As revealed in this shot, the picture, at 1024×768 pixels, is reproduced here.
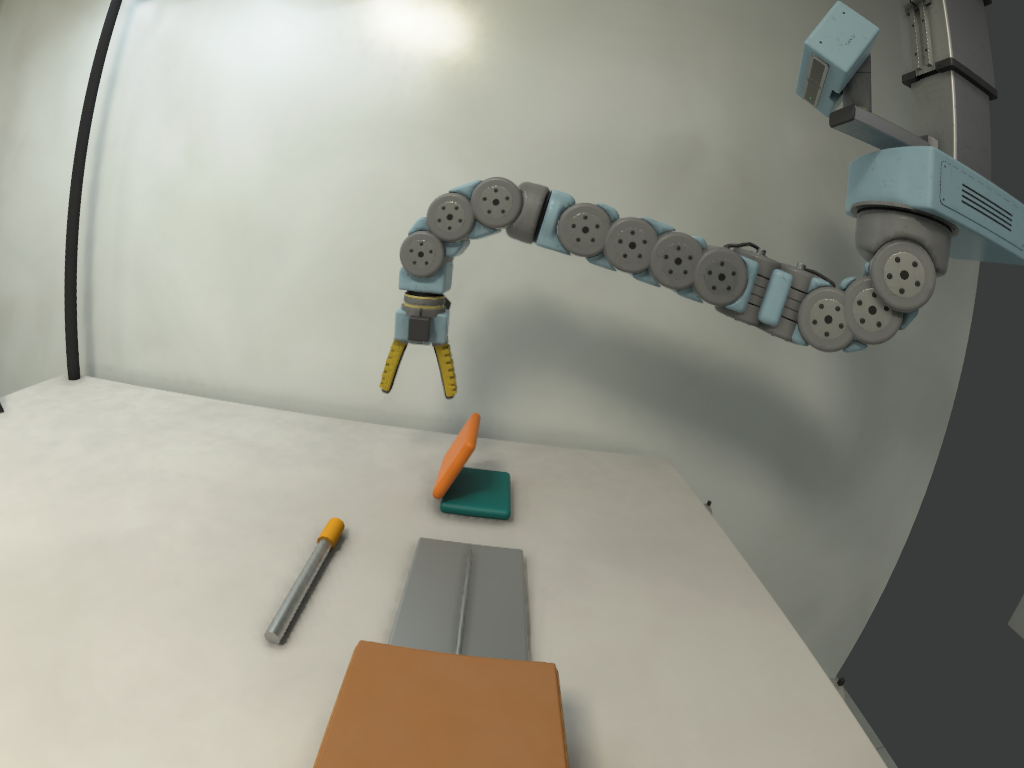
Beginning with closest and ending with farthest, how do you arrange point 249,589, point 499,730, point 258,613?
point 499,730, point 258,613, point 249,589

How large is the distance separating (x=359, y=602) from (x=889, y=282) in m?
0.758

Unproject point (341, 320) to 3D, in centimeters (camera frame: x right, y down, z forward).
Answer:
(-35.2, -13.1, 97.5)

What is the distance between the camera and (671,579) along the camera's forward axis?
0.566 meters

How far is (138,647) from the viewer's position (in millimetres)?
310

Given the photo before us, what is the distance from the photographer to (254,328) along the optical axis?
975 mm

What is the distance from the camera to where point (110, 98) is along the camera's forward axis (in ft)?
2.685

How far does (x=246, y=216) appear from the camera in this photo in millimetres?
916

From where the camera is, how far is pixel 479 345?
0.991 metres

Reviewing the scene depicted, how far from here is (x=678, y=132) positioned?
885 millimetres

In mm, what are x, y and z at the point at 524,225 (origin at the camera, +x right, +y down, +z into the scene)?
(17, -220, 661)

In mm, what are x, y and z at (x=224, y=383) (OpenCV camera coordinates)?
(-660, -1, 1005)

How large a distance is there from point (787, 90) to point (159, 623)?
139.6cm

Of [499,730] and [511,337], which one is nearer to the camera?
[499,730]

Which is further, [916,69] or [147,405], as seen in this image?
[147,405]

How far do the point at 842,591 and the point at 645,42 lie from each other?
1.565 metres

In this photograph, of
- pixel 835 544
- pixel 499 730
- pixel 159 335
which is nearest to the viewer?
pixel 499 730

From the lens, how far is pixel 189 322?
969mm

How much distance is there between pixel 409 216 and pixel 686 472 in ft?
2.670

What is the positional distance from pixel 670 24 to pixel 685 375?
772 millimetres

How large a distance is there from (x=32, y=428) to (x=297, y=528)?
25.44 inches

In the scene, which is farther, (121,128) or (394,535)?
(121,128)

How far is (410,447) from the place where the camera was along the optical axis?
0.882 m
